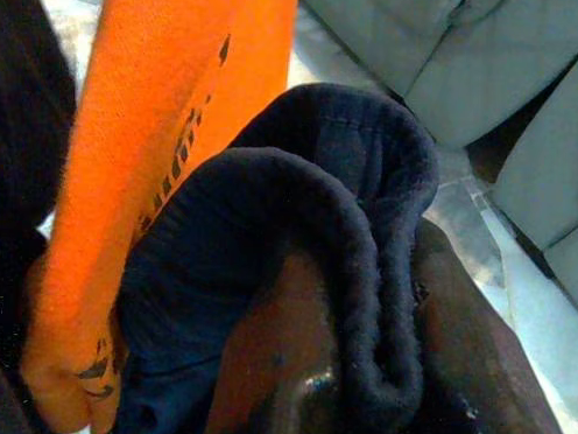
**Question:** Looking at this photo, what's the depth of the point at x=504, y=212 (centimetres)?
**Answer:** roughly 100.5 centimetres

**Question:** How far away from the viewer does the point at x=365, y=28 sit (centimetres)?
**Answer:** roughly 97.0 centimetres

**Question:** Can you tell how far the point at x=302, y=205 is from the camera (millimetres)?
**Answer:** roughly 78 millimetres

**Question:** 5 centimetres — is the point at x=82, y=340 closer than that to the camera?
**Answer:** no

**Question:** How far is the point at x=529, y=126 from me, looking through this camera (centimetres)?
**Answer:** roughly 82.1 centimetres

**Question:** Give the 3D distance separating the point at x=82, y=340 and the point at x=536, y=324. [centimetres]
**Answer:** roughly 96.2 centimetres

